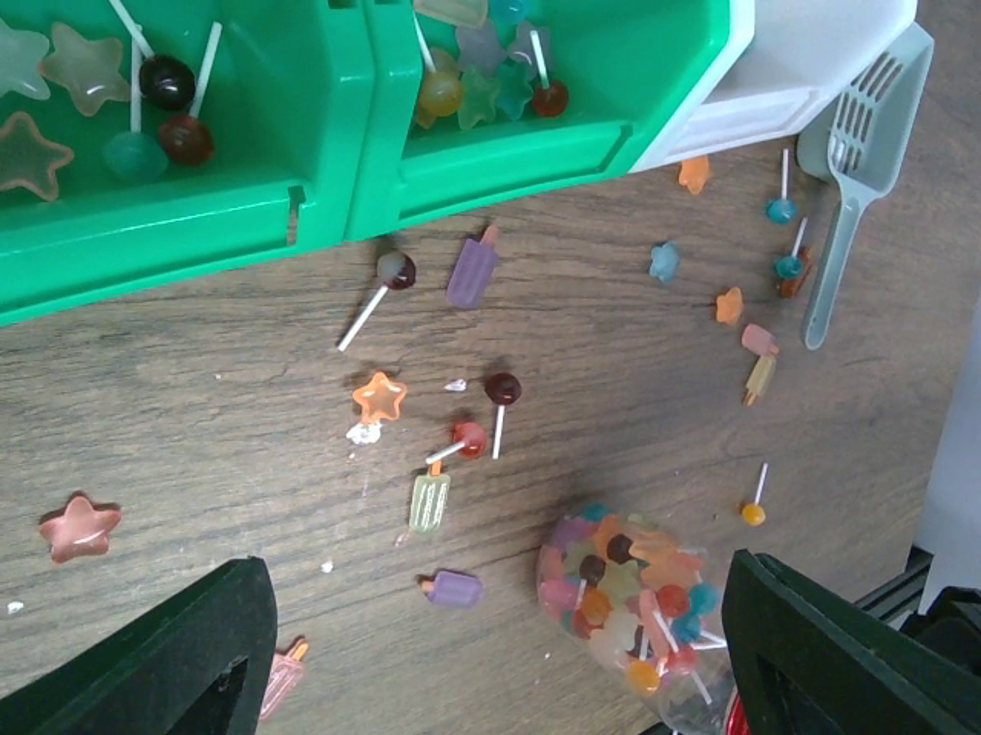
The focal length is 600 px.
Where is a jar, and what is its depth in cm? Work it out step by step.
Location: (624, 588)
Opposite edges: (610, 673), (712, 561)
Size in pixels = sqrt((712 - 610)^2 + (673 - 561)^2) = 151 px
Actual size: about 7.1 cm
Depth = focal length * actual size / size in pixels = 600 * 7.1 / 151 = 28.2 cm
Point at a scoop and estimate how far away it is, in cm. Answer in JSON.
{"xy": [853, 146], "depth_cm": 38.1}
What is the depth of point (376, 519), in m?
0.251
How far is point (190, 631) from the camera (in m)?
0.070
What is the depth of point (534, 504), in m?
0.300
